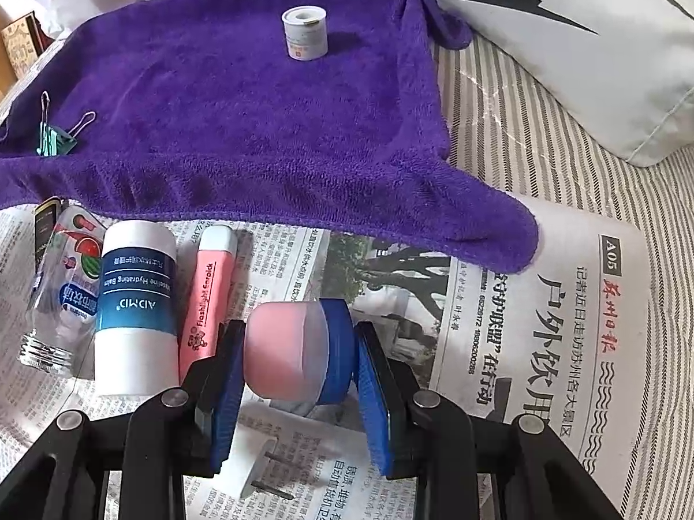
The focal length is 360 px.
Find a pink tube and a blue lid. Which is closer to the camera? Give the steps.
Pink tube: pixel (210, 292), depth ≈ 14.6 cm
Blue lid: pixel (336, 351), depth ≈ 10.6 cm
Comparison: 10.6 < 14.6
Closer to the camera: blue lid
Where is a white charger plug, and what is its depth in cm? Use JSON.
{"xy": [256, 466], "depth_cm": 10.3}
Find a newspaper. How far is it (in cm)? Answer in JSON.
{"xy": [552, 339], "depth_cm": 12.2}
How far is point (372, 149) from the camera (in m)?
0.177
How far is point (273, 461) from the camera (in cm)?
11.9
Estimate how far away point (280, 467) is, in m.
0.118
